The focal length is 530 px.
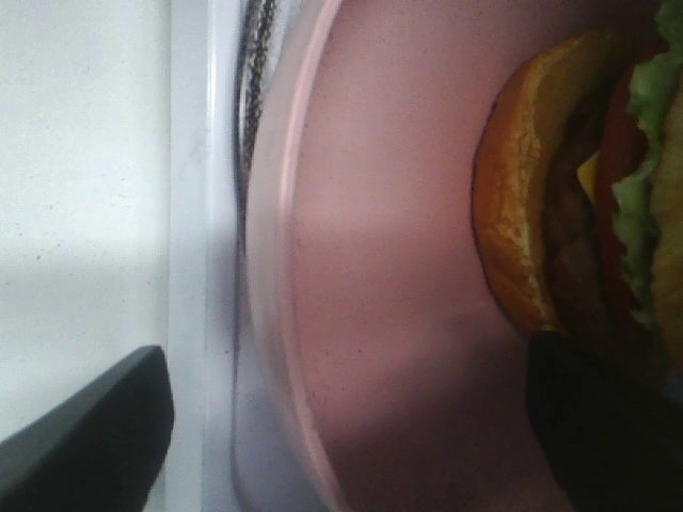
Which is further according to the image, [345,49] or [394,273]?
[394,273]

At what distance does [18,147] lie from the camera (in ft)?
0.449

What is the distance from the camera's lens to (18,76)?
0.135 meters

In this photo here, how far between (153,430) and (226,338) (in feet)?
0.085

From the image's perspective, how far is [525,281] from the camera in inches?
6.14

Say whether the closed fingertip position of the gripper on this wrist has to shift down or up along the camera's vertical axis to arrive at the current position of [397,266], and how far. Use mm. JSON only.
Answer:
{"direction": "up", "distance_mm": 23}

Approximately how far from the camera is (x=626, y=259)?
0.422 ft

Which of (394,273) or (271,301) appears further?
(394,273)

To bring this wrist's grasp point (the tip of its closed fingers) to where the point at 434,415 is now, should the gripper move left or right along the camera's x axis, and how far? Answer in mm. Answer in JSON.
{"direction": "right", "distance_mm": 26}

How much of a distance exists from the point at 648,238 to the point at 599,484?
0.060m

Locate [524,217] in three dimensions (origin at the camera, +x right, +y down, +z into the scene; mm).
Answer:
(51, -6, 150)

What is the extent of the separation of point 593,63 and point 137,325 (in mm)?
157

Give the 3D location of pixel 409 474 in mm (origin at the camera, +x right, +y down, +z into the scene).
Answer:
(18, 62, 141)

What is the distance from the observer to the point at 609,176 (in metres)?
0.131

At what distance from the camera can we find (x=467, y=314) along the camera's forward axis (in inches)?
6.76

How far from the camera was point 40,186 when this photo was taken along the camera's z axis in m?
0.141

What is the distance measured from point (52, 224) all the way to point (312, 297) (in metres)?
0.073

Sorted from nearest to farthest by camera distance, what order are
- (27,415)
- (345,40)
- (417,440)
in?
1. (27,415)
2. (345,40)
3. (417,440)

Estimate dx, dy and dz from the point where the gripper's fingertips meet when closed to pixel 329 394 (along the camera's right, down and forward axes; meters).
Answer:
(-0.003, 0.008, 0.013)

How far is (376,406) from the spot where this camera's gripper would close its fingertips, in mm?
28

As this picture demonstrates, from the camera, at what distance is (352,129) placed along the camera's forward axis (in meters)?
0.135

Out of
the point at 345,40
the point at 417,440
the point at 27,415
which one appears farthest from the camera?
the point at 417,440

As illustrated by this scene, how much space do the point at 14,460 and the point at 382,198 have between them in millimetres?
102

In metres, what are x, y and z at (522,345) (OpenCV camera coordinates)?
(0.060, 0.036, 0.178)

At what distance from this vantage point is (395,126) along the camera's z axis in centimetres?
14.6

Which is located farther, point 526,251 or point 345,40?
point 526,251

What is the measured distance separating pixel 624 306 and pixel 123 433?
12.0 cm
